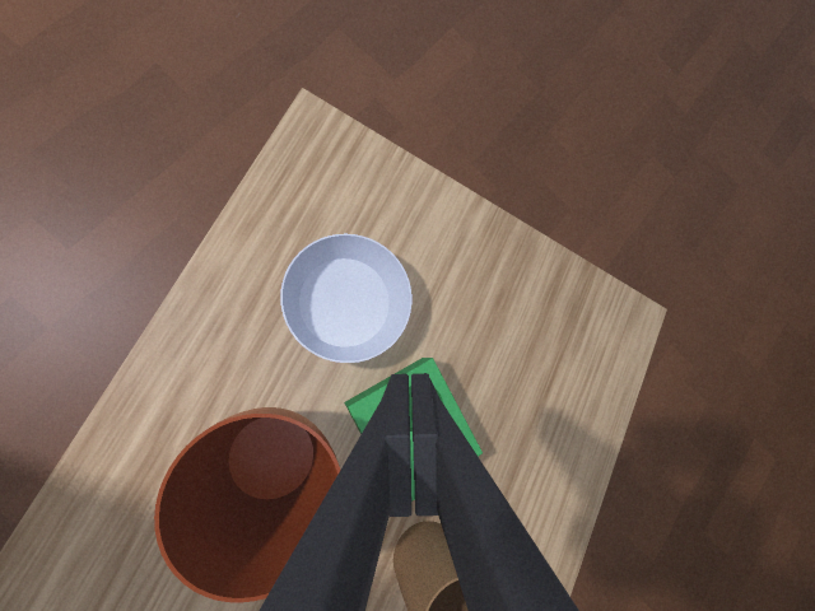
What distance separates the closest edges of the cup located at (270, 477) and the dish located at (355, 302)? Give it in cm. Approx. 4.1 cm.
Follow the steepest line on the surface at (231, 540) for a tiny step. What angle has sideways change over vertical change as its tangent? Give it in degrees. Approx. 7°.
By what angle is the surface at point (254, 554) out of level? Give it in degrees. Approx. 85°.
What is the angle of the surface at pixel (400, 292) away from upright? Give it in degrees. Approx. 21°.
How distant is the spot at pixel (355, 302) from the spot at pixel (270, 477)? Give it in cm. Approx. 14.5 cm.
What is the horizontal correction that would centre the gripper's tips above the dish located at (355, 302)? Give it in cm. Approx. 6.1 cm.
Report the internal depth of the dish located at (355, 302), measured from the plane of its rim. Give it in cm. Approx. 2.8 cm.
